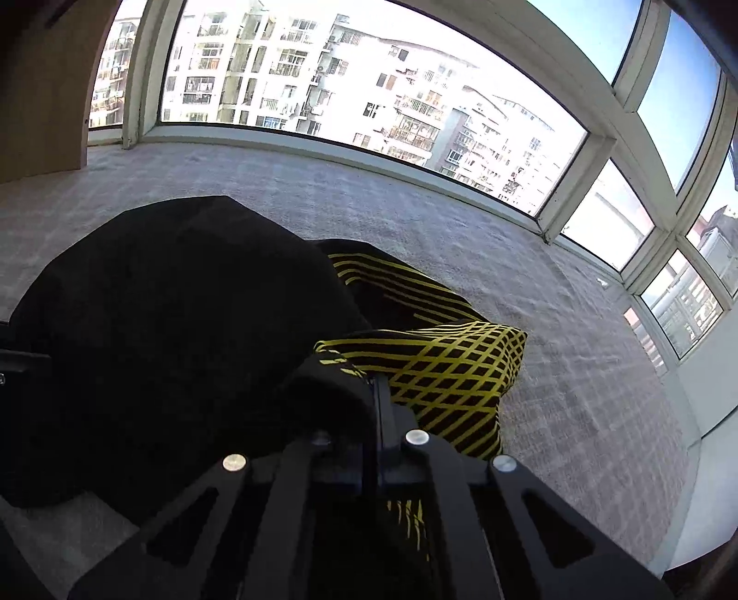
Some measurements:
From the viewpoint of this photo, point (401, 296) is 7.7 inches away.
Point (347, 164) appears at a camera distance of 16.9 inches.
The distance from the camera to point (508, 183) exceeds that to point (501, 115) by 4.7 inches.
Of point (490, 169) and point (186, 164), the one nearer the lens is point (186, 164).
